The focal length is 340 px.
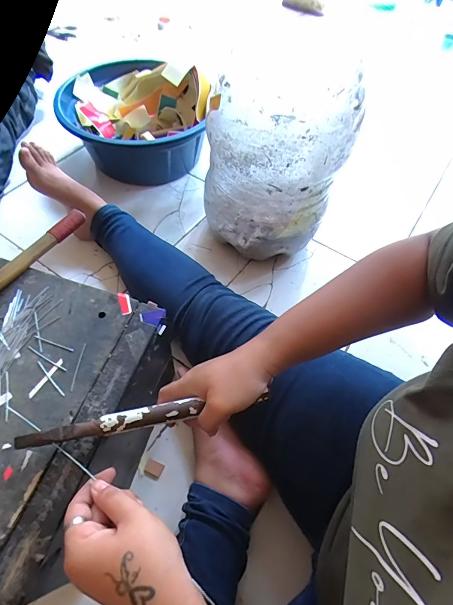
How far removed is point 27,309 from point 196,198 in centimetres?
49.7

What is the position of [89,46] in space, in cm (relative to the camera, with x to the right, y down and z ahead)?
(-56.9, -106.2, 140.6)

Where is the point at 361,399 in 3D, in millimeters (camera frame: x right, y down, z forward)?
(161, 115, 402)

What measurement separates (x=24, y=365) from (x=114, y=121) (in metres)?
0.717

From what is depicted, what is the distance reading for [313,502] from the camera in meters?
0.399

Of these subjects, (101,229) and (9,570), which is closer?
(9,570)

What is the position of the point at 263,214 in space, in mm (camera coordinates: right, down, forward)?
(65, -153, 591)

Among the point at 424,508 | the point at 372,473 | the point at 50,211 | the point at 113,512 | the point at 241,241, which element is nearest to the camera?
the point at 424,508

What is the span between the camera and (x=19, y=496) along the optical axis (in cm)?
29.2

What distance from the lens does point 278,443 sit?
0.411m

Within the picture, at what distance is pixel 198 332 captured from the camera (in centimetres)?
48.5

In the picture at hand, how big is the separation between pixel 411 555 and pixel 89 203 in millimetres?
662

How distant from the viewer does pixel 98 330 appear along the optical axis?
38.1 cm

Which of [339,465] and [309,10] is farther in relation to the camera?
[309,10]

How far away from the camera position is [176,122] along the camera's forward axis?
2.822 ft

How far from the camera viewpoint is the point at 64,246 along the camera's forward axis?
0.695 metres

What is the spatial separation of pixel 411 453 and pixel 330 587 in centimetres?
19.5

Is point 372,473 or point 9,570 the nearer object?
point 372,473

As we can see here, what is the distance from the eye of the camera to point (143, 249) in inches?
23.35

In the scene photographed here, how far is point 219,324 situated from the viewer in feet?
1.554

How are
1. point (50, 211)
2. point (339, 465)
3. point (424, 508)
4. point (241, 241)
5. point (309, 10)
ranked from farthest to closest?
point (309, 10) → point (50, 211) → point (241, 241) → point (339, 465) → point (424, 508)

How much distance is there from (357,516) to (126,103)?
0.968m

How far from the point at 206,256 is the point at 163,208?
167 millimetres
